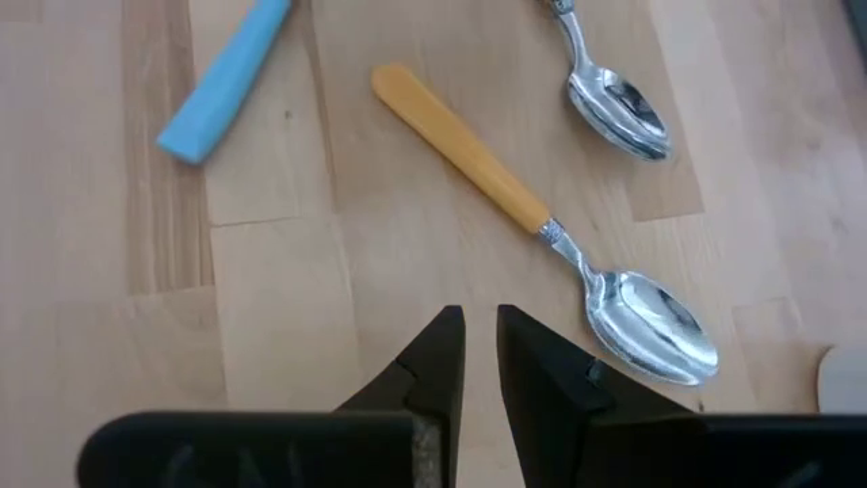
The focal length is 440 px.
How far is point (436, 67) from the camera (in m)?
0.197
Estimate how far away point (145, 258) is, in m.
0.148
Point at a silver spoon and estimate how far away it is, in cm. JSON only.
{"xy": [645, 327], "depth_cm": 18.0}
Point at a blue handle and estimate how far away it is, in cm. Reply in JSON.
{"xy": [194, 130], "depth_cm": 15.2}
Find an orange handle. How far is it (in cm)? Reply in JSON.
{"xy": [398, 87], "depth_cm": 18.1}
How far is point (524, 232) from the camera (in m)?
0.193
